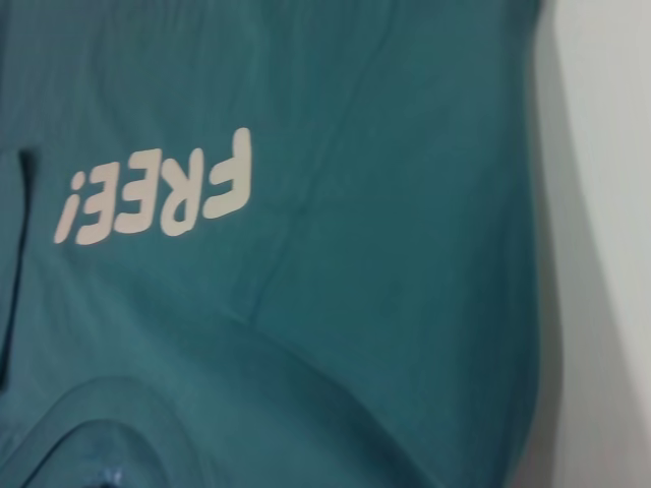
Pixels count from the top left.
- closer one (the spot at pixel (182, 170), the spot at pixel (310, 322)): the spot at pixel (310, 322)
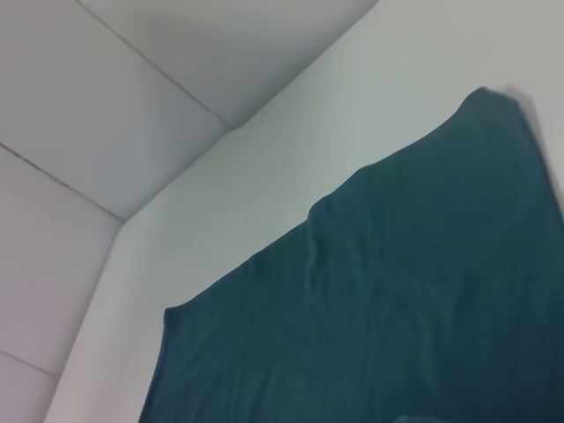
- closer one (the spot at pixel (32, 79), the spot at pixel (110, 254)): the spot at pixel (32, 79)
